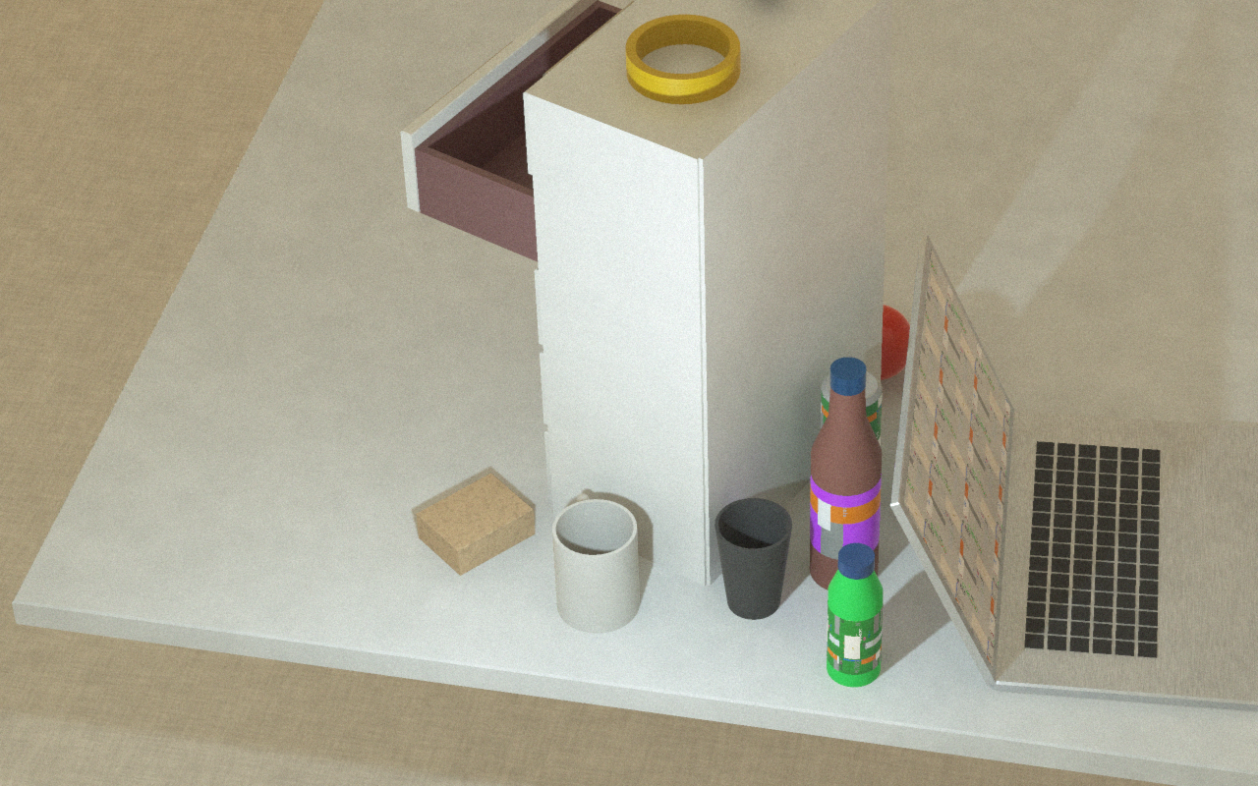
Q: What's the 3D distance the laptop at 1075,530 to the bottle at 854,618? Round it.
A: 0.3 m
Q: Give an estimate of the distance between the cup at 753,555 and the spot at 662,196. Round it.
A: 0.3 m
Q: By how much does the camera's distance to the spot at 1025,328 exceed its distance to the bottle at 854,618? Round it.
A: 0.4 m
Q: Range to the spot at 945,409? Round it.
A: 2.7 m
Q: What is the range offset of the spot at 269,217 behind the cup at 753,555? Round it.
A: 0.5 m
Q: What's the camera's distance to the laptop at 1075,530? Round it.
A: 2.7 m
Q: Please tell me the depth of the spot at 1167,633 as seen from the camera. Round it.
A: 2.6 m
